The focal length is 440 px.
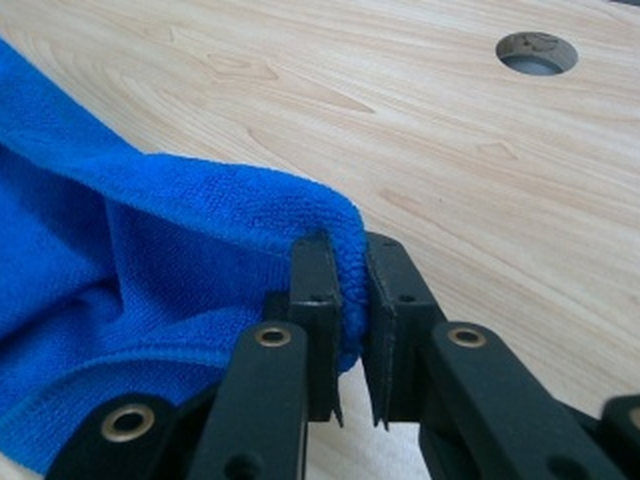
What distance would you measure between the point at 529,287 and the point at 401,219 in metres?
0.064

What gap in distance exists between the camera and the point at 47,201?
200 millimetres

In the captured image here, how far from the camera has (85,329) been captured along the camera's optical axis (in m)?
0.176

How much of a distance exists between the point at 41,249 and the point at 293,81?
179 mm

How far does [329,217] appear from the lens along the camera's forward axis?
0.376 ft

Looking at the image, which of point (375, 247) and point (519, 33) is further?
point (519, 33)

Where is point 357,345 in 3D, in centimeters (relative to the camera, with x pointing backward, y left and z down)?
(-9.3, -0.8, 2.2)

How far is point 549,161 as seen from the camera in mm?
231

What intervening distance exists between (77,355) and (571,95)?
29.3 centimetres

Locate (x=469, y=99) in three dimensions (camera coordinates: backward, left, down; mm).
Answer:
(-263, -89, -85)

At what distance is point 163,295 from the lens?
17.2cm

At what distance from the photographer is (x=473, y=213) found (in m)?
0.215

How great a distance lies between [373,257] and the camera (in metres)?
0.096

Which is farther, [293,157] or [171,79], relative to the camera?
[171,79]

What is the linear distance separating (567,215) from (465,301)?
7.2 cm

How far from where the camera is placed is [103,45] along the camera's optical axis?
12.74 inches

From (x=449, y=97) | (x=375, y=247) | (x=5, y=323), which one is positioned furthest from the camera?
(x=449, y=97)

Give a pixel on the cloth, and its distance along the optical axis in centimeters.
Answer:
[85,241], 19.1 centimeters
